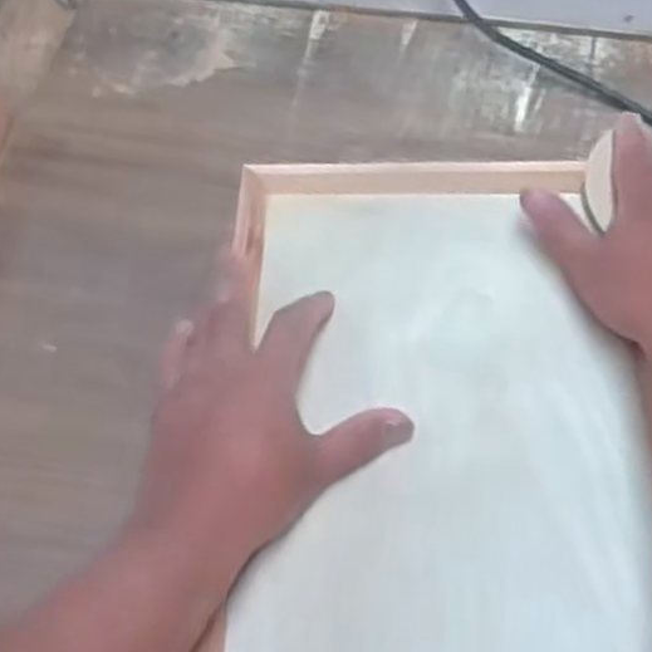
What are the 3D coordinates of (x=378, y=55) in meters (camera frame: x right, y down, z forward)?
(0.036, -0.186, 0.661)

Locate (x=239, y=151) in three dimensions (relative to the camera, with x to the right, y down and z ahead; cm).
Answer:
(-5.6, -11.3, 63.0)

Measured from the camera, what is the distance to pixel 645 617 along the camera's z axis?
0.46 meters

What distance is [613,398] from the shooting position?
1.677ft

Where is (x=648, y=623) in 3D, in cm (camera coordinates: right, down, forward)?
(15.0, 13.7, 46.1)

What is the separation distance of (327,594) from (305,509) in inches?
1.62

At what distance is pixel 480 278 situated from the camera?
552 mm

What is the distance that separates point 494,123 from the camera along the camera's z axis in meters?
0.62

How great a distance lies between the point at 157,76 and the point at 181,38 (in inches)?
1.46

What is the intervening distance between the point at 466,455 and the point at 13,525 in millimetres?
239

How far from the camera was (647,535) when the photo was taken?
479 mm

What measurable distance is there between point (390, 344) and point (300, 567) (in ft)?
0.42

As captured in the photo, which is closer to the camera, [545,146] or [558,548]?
[558,548]

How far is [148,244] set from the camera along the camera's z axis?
1.972ft

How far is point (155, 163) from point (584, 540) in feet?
1.13

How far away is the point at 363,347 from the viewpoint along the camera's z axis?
0.54m

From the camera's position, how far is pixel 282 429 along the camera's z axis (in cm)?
48.3

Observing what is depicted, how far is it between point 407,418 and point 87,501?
0.18 metres

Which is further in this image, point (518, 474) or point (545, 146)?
point (545, 146)

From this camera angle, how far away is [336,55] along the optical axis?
66.4cm
